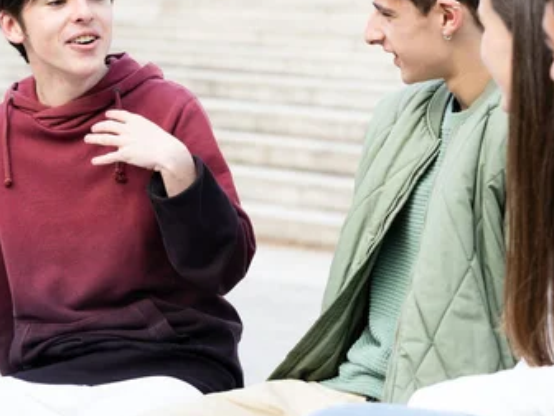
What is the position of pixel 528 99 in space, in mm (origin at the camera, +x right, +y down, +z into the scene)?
(388, -167, 2350)

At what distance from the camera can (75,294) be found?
3.36 metres

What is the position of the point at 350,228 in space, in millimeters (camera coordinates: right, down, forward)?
(146, 41, 3045)

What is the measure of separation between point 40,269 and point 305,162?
5761 mm

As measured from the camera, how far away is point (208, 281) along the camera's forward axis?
3.26 m

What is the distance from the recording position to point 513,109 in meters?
2.36

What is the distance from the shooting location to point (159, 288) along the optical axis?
133 inches

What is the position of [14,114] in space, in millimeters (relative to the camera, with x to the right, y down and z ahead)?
(-610, -216, 3553)

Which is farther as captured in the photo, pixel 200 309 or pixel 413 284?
pixel 200 309

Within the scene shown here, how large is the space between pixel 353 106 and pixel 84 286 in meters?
6.72

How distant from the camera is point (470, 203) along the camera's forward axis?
9.03 feet

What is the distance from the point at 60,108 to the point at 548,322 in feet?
4.69

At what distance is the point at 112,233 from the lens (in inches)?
132

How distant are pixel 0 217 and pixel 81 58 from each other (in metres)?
0.41

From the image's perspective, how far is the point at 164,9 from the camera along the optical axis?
13.5m

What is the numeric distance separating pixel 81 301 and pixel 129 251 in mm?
153

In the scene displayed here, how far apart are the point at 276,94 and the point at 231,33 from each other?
1.99 m

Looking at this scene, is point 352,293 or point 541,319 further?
point 352,293

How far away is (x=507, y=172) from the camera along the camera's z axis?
2517 millimetres

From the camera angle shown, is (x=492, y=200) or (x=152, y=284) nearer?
(x=492, y=200)

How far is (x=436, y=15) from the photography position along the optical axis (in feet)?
9.83
